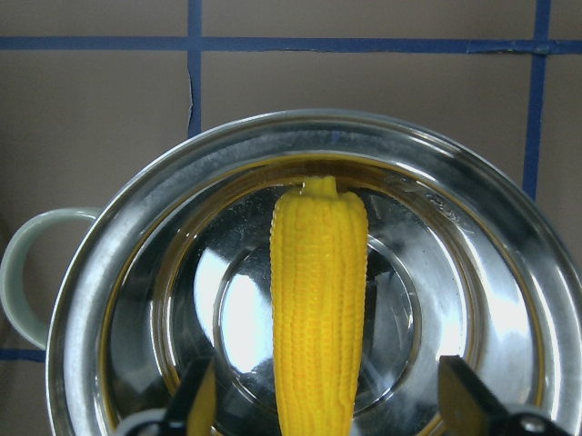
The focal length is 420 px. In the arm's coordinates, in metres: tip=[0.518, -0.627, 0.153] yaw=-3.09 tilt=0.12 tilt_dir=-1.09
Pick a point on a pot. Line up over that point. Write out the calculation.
Pot: pixel (474, 279)
Where the gripper would land: (321, 328)
Gap right in the image ≈ 0.083 m
Gap up in the image ≈ 0.022 m
Image right, in the arm's axes = (cos(yaw), sin(yaw)) = (cos(-3.09), sin(-3.09)) = (-0.999, -0.052)
Image up, in the arm's axes = (-sin(yaw), cos(yaw)) = (0.052, -0.999)
Move = gap right * image right + gap up * image up = 0.083 * (-0.999, -0.052) + 0.022 * (0.052, -0.999) = (-0.082, -0.026) m
Goal = tip + move = (0.518, -0.627) + (-0.082, -0.026) = (0.436, -0.653) m
Length of the move = sqrt((-0.082)^2 + (-0.026)^2) = 0.086 m
Lined up before moving (within 0.02 m)? 0.086 >= 0.02, so no
